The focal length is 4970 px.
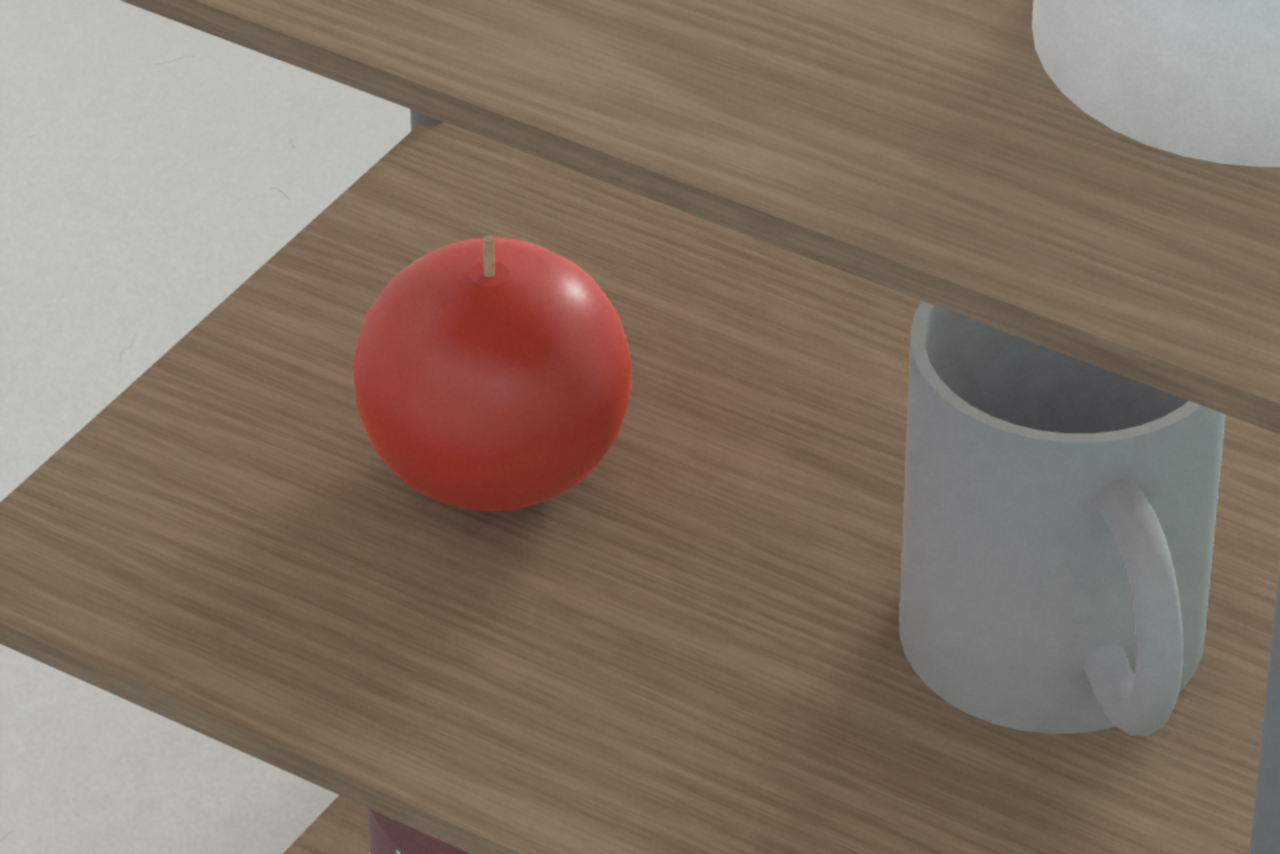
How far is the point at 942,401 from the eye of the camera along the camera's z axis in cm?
107.7

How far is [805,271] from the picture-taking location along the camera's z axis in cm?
125.0

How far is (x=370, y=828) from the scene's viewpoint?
4.066 ft

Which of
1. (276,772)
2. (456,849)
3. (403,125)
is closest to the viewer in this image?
(456,849)

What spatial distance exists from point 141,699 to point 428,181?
0.654 ft

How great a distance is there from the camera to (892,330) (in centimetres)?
123.2

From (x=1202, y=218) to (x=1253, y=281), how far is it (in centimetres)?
2.1

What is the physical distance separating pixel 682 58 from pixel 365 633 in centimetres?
22.0

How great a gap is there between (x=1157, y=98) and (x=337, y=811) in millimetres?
508

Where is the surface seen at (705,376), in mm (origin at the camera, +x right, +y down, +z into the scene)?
(16, -12, 1218)

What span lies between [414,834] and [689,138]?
313 millimetres

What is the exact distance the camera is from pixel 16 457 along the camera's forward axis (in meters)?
1.517

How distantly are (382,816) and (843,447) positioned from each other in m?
0.148

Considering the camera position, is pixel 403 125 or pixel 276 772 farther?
pixel 403 125

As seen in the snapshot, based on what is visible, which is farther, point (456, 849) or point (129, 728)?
point (129, 728)

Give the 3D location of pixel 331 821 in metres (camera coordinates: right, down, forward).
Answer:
(-0.086, 0.110, 1.385)

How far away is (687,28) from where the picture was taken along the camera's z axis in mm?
985

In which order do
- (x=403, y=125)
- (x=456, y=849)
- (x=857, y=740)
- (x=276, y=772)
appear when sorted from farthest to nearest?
(x=403, y=125) > (x=276, y=772) > (x=456, y=849) > (x=857, y=740)

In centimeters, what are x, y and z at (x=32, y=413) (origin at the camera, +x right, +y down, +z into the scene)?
(-18.7, -0.4, 153.4)

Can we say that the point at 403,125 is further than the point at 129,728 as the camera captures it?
Yes

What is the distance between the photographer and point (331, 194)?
161.9cm

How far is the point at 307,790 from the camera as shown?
1.405 m

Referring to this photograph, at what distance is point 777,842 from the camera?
109.3 cm
